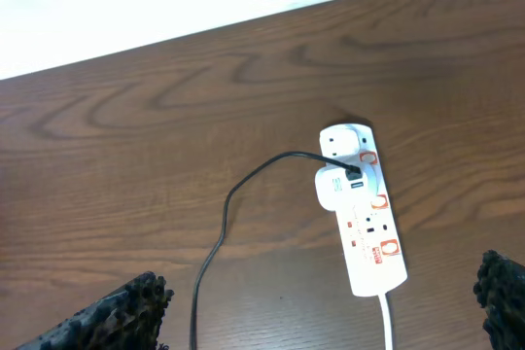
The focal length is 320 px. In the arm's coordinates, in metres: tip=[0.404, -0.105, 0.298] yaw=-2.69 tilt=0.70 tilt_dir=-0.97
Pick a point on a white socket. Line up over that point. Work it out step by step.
White socket: pixel (365, 219)
Where the gripper would land: (338, 267)
Error right in the picture ≈ 0.032 m
Error up in the picture ≈ 0.055 m
Picture right, in the arm's axes = (cos(yaw), sin(yaw)) = (cos(-2.69), sin(-2.69)) = (-0.900, -0.436)
Picture up, in the arm's axes = (-sin(yaw), cos(yaw)) = (0.436, -0.900)
Move = error right * picture right + error up * picture up = 0.032 * (-0.900, -0.436) + 0.055 * (0.436, -0.900) = (-0.005, -0.063) m
Goal = tip + move = (0.404, -0.105) + (-0.005, -0.063) = (0.399, -0.168) m
Distance to move = sqrt((-0.005)^2 + (-0.063)^2) = 0.063 m
Already lined up (within 0.02 m)? 0.063 >= 0.02, so no
